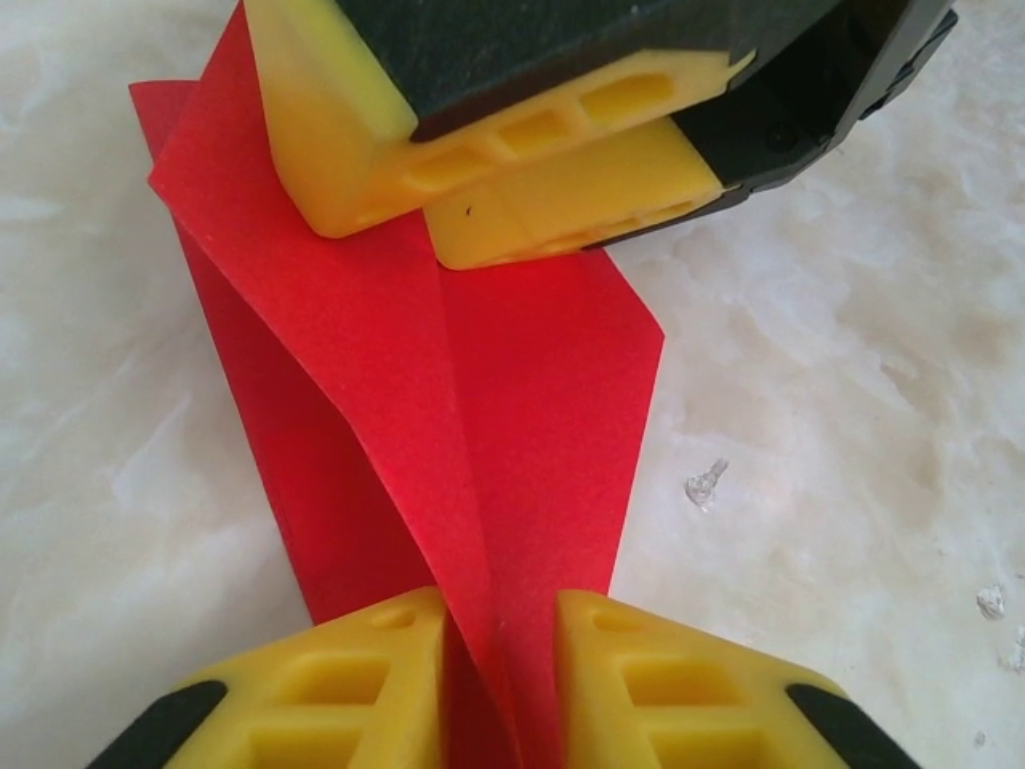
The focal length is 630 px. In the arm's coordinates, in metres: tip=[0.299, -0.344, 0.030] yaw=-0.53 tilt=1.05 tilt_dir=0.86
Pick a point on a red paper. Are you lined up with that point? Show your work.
Red paper: at (450, 417)
Where the gripper would land if it went straight down: (506, 620)
Offset right in the picture ≈ -0.012 m
Offset up in the picture ≈ 0.030 m
Picture right, in the arm's axes = (cos(yaw), sin(yaw)) = (cos(-0.53), sin(-0.53)) = (0.863, -0.506)
Picture up, in the arm's axes = (-sin(yaw), cos(yaw)) = (0.506, 0.863)
Move = offset right · picture right + offset up · picture up = -0.012 · (0.863, -0.506) + 0.030 · (0.506, 0.863) = (0.005, 0.032) m
Target = tip + move = (0.299, -0.344) + (0.005, 0.032) = (0.304, -0.312) m
Length of the move = √(0.005² + 0.032²) = 0.032 m
Lined up (within 0.02 m)? 0.032 ≥ 0.02, so no
